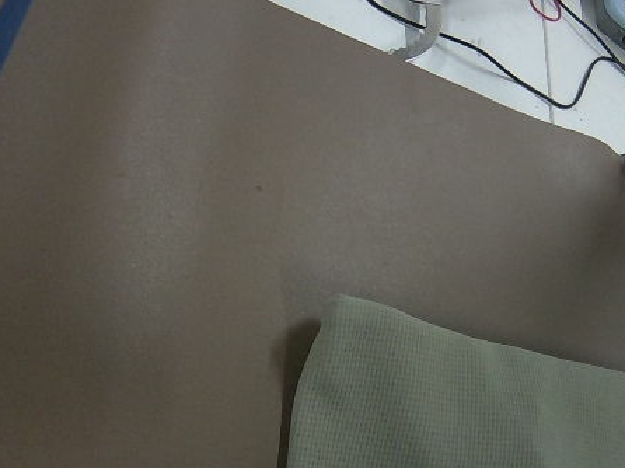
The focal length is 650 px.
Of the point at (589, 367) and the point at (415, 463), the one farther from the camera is the point at (589, 367).
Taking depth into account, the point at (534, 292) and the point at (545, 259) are 24 mm apart.
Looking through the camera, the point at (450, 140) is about 369 mm away.
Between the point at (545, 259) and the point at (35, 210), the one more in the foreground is the point at (35, 210).
